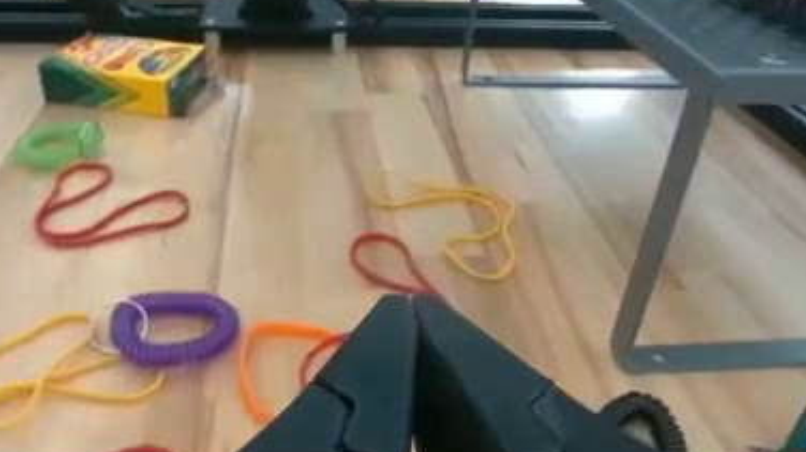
length of the glossy crayon box at (129, 73) ... 0.111m
